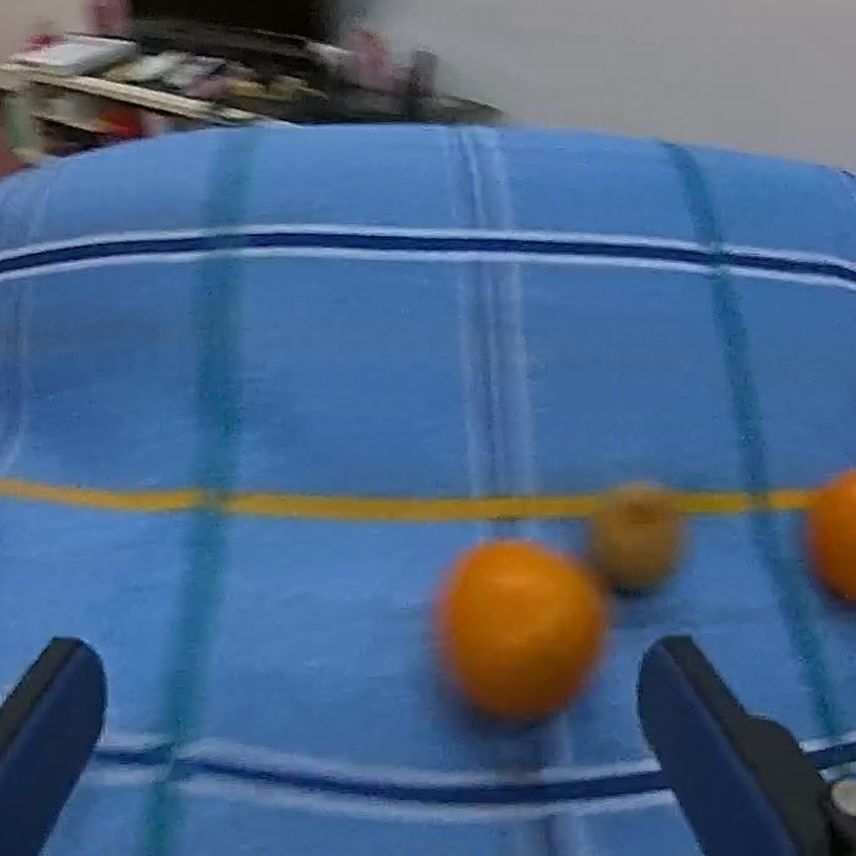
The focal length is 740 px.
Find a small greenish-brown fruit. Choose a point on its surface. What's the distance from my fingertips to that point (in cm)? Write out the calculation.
Where the fingertips would meet: at (367, 641), depth ≈ 13.1 cm
Small greenish-brown fruit: at (637, 536), depth ≈ 17.6 cm
Ahead = object depth - fingertip depth = 17.6 - 13.1 = 4.5 cm
Right of the fingertips ≈ 6.7 cm
Down from the fingertips ≈ -1.3 cm
Distance = sqrt(ahead^2 + right^2 + down^2) = sqrt(4.5^2 + 6.7^2 + (-1.3)^2) = 8.2 cm
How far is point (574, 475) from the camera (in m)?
0.203
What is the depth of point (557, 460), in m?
0.204
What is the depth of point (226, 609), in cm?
17.5
